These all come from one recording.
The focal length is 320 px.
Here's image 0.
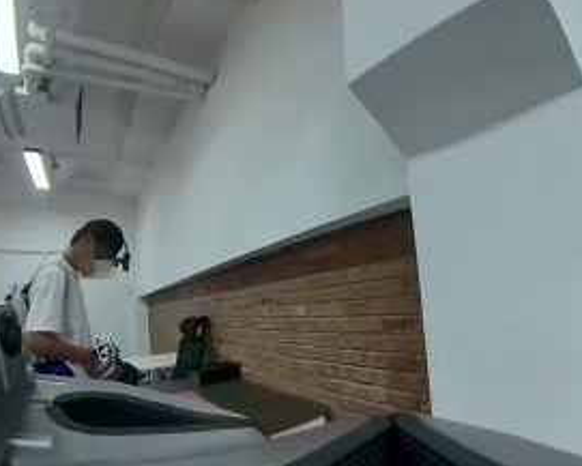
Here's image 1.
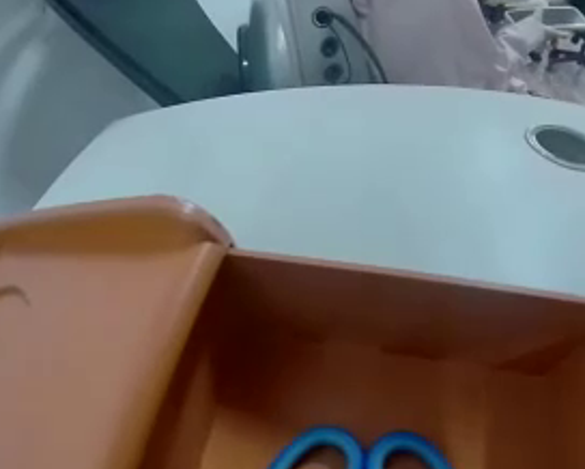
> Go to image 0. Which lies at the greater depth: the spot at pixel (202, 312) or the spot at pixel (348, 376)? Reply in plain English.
For the spot at pixel (202, 312) versus the spot at pixel (348, 376), the deeper object is the spot at pixel (202, 312).
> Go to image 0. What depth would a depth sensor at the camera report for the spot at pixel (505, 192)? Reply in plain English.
Measured from the camera, the spot at pixel (505, 192) is 49 cm away.
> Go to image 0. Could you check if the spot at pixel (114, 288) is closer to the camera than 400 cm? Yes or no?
No.
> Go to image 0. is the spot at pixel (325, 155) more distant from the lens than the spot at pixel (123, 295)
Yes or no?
No.
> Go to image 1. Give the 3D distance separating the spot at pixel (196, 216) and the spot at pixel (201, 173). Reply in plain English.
The Euclidean distance from the spot at pixel (196, 216) to the spot at pixel (201, 173) measures 17 cm.
